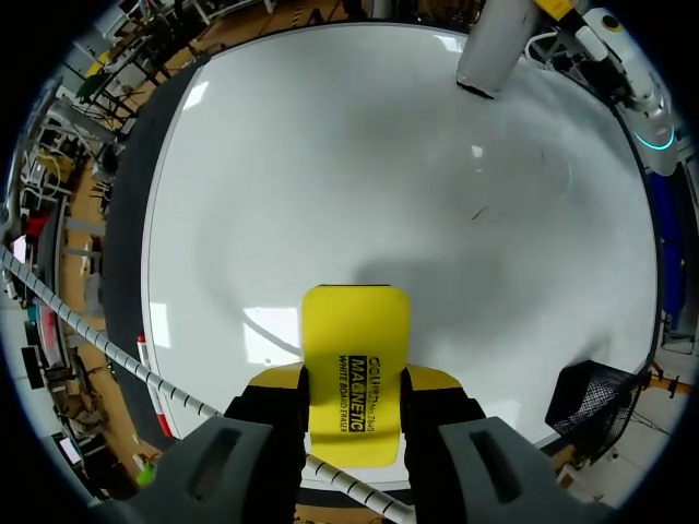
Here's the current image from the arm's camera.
Taking depth into account, point <310, 352> and point <541, 255> are 20.7 centimetres apart.
Taking depth into account, the eraser seen at <356, 371> and the small dark stroke seen at <478, 213> are 15.4 centimetres apart.
Taking depth into account, point <380, 317> and point <339, 377> are 3.2 centimetres apart.
Taking depth into account, point <531, 304> and point <452, 328> are 8.2 centimetres apart.
In camera coordinates, point <452, 328> has a depth of 16.2 centimetres.
